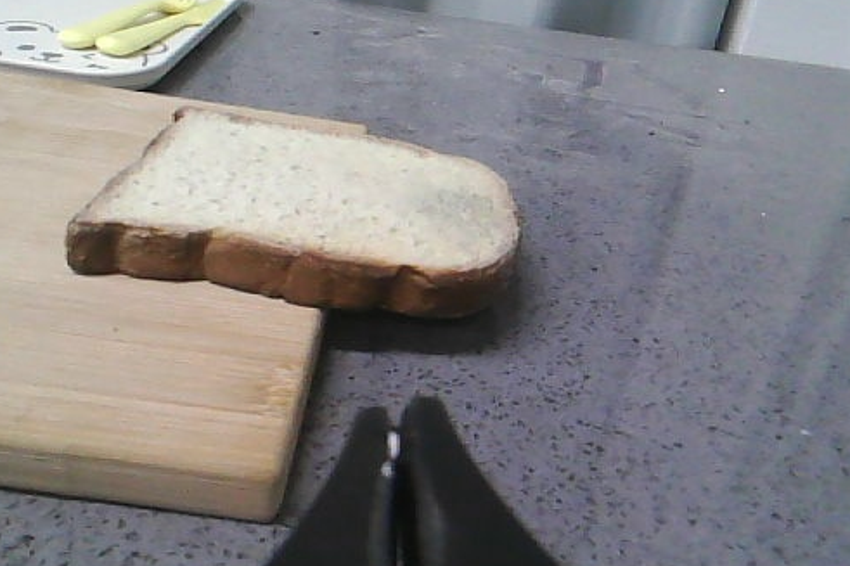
**How far left/right must the TCP travel to sit in line with the bread near (302, 210)? Measure in cm.**
Left: 3.4 centimetres

**Please estimate how far the bread near (302, 210) lies ahead of the gripper tips along its pointing axis. Measure in cm.**
16.6 centimetres

